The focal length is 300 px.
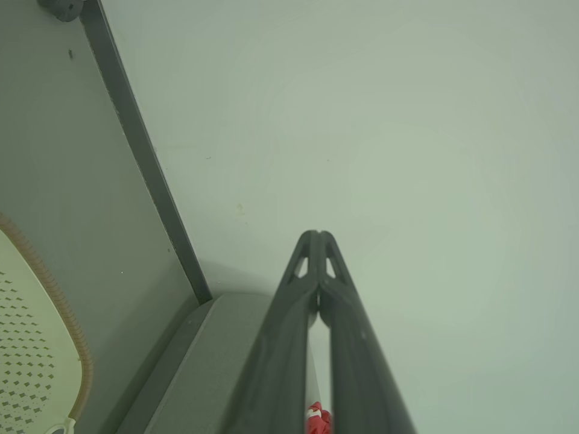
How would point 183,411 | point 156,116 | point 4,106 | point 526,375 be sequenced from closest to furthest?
1. point 4,106
2. point 183,411
3. point 156,116
4. point 526,375

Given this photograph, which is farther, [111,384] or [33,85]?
[111,384]

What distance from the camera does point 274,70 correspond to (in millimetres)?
564

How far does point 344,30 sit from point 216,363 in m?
0.701

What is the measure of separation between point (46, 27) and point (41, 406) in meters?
0.587

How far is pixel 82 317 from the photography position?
0.552 m

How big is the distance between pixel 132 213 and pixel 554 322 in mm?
1085

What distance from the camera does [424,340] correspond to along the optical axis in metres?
0.811

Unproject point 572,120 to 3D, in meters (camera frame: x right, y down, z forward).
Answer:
(0.516, -0.179, 0.484)

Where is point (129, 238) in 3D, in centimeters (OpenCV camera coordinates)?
(-35.6, 4.9, 68.1)

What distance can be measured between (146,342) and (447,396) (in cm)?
95.3

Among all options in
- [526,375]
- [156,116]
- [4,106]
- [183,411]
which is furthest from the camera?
[526,375]

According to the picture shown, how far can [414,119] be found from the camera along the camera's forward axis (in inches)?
21.73

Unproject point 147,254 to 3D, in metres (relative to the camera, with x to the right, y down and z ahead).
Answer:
(-0.341, 0.092, 0.732)

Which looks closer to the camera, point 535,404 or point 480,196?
point 480,196

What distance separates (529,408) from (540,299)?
1.676ft

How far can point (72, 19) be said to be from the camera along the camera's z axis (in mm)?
527

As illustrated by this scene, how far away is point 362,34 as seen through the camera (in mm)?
508

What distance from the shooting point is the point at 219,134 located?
0.644 metres

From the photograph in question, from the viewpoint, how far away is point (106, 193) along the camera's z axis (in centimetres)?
62.7

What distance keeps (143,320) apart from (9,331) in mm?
335

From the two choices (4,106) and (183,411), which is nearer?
(4,106)

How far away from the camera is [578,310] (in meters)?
0.645
